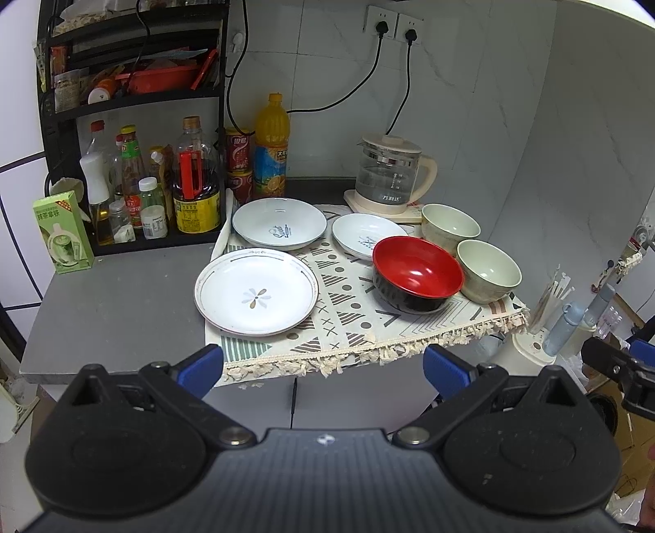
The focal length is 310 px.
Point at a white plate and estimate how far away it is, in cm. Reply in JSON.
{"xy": [251, 291], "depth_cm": 49.3}
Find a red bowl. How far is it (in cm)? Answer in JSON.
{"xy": [412, 263], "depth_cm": 55.9}
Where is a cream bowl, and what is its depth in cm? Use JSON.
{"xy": [476, 256], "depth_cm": 60.0}
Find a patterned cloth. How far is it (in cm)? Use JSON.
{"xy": [351, 326], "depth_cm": 47.0}
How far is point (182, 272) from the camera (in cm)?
52.1
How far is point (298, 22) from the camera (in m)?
0.52
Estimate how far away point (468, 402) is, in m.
0.07
